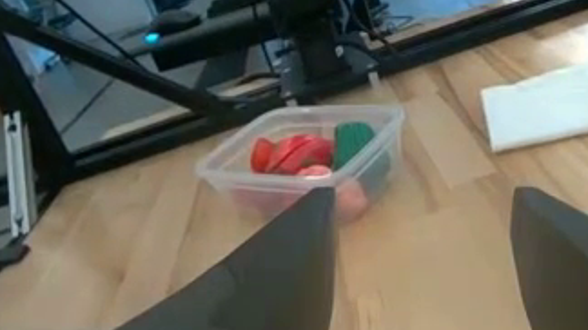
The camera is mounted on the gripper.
Q: How far from the camera would you say the spot at pixel (559, 140) is? In cm, please. Return JSON.
A: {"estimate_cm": 45.3}
Q: Depth reading at the spot at pixel (227, 310)? In cm, please. Return JSON.
A: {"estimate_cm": 6.5}
Q: How far does the spot at pixel (176, 220) lie from the point of view of this shot? In cm, please. Return JSON.
A: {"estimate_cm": 58.5}
Q: Find the real distance, not the image one, between the spot at pixel (97, 252) and the spot at pixel (322, 127). In cm, please. Return JSON.
A: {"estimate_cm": 24.0}
Q: Work out how far the spot at pixel (291, 133) is from the spot at pixel (559, 140). In cm, please. Return JSON.
A: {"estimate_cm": 24.2}
Q: How far is it from the spot at pixel (209, 167) over to the spot at pixel (227, 310)? In cm, please. Return JSON.
A: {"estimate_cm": 47.9}
Q: Give the depth of the spot at pixel (291, 133) relative to the camera. In cm, please. Return JSON.
A: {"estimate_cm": 56.0}
